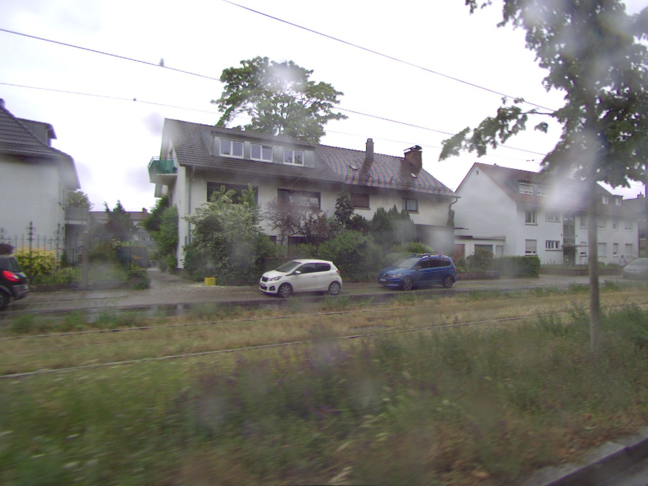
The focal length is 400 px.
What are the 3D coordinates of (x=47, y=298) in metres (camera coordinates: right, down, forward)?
(-9.47, 1.82, 13.83)

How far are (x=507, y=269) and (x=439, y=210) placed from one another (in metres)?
7.09

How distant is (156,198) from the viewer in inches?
1139

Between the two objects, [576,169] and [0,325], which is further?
[0,325]

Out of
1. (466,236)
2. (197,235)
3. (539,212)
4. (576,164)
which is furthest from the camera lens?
(539,212)

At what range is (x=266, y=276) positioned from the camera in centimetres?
1623

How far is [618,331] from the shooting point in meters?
5.35

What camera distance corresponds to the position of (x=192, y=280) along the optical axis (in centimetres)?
2022

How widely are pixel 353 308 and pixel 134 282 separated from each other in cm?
1090

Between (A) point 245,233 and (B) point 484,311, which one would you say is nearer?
(B) point 484,311

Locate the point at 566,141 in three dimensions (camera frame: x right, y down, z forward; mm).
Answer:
(3119, -1250, 5071)

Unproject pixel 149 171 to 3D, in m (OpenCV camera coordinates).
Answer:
(-11.96, -4.66, 27.55)

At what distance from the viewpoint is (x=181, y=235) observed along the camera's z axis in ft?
76.6

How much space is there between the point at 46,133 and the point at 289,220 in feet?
60.3

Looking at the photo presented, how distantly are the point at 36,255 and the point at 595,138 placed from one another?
1988cm

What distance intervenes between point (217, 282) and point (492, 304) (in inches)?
492

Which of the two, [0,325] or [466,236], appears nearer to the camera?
[0,325]

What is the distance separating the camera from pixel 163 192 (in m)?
29.4

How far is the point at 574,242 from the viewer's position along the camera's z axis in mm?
41614

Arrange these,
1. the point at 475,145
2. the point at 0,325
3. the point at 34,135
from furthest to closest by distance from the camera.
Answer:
the point at 34,135 > the point at 0,325 > the point at 475,145

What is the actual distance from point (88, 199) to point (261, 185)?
1654 cm

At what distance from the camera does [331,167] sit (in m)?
28.7

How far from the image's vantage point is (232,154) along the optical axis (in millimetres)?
25150
